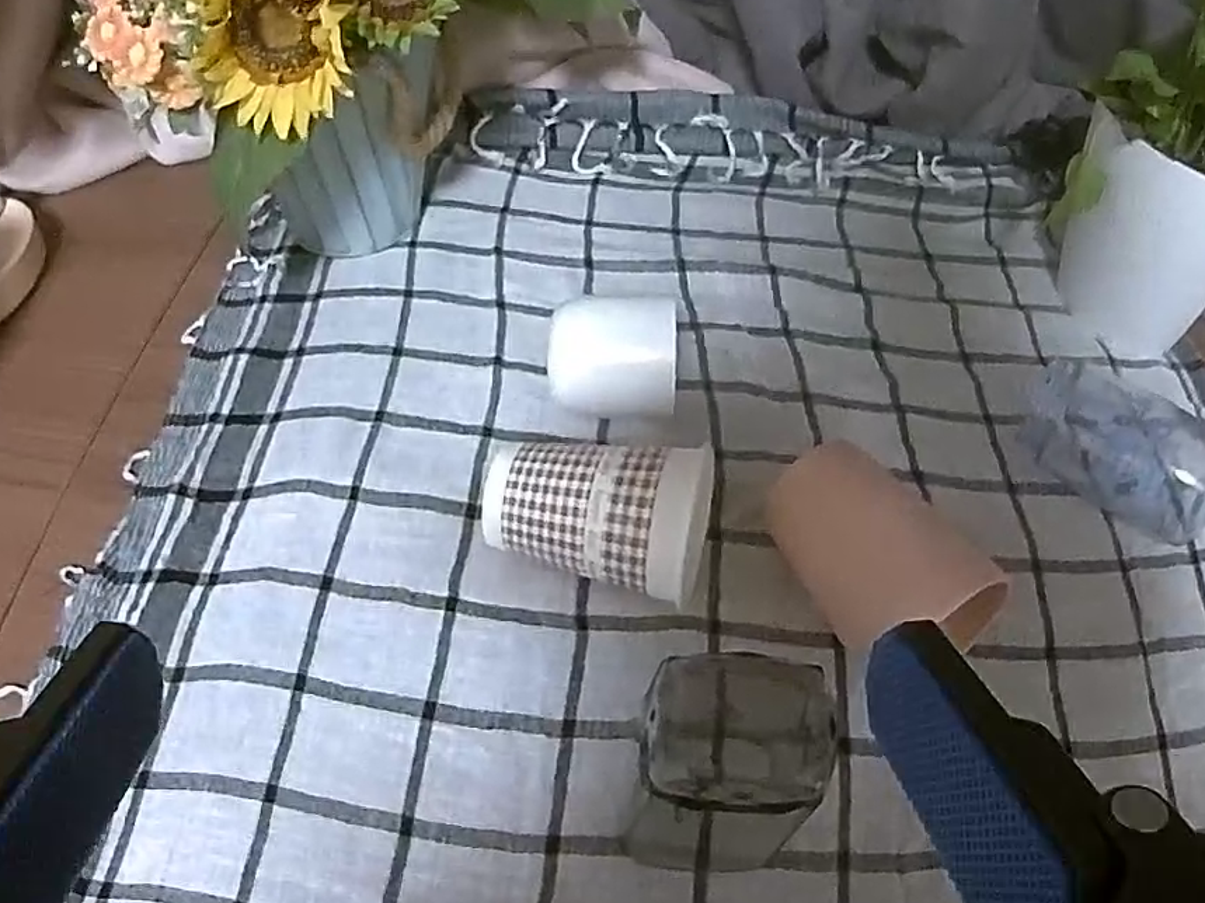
Operator: Which direction, right or left as seen by the camera, moves the tan cup located at column 862, row 543 horizontally farther from the white cup located at column 612, row 352?
[A] right
[B] left
Robot: [A] right
Operator: Tracing a straight line with your finger from the tan cup located at column 862, row 543 toward the white cup located at column 612, row 352, do you move left or right?
[A] left
[B] right
Robot: [A] left
Operator: Starting a slow upward pan at the bottom of the picture, which would a viewer see before the other: the tan cup located at column 862, row 543 or the white cup located at column 612, row 352?
[A] the white cup
[B] the tan cup
Robot: [B] the tan cup
